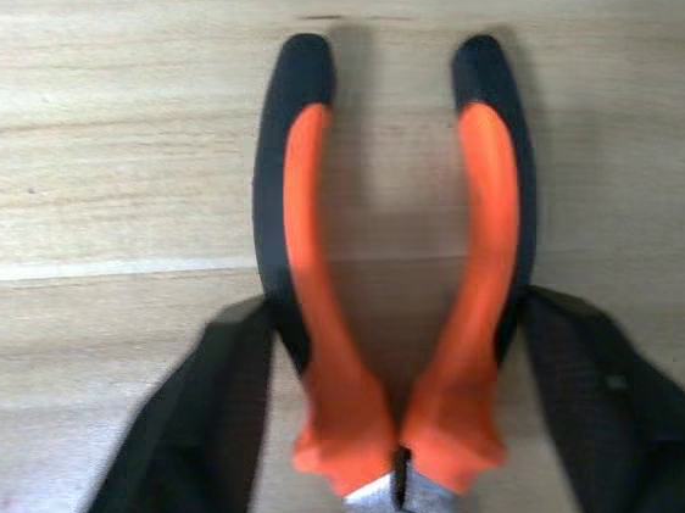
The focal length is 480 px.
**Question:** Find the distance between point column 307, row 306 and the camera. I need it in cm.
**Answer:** I'd estimate 9.4 cm.

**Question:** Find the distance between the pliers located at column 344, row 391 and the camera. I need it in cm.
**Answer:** I'd estimate 9.4 cm.

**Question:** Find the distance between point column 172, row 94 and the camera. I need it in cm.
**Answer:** I'd estimate 11.7 cm.

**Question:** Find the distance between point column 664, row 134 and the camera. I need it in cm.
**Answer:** I'd estimate 11.3 cm.

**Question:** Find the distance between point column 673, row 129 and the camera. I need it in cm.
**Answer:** I'd estimate 11.3 cm.

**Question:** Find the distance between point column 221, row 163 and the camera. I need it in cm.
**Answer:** I'd estimate 11.6 cm.

